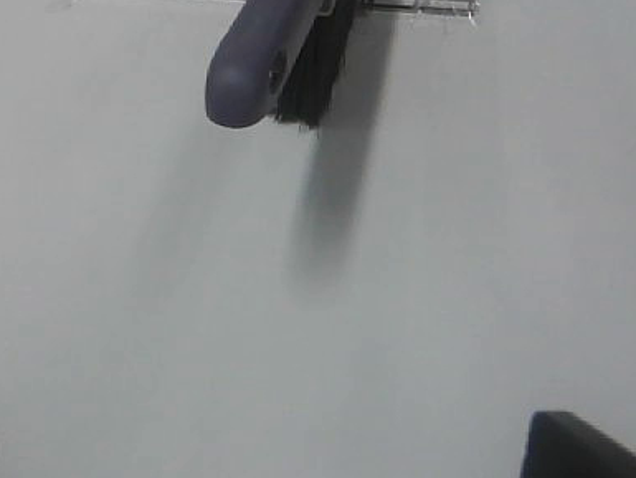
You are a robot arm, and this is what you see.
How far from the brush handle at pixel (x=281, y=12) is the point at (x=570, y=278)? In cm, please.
20.4 cm.

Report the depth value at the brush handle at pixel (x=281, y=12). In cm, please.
35.1 cm.

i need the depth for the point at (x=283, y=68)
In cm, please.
34.5 cm.

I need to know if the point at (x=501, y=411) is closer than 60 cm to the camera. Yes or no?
Yes.

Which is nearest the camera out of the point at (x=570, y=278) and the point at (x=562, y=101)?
The point at (x=570, y=278).

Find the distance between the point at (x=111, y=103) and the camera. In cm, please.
50.5 cm.

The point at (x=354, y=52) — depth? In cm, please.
54.6 cm.

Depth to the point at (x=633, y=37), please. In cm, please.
56.9 cm.

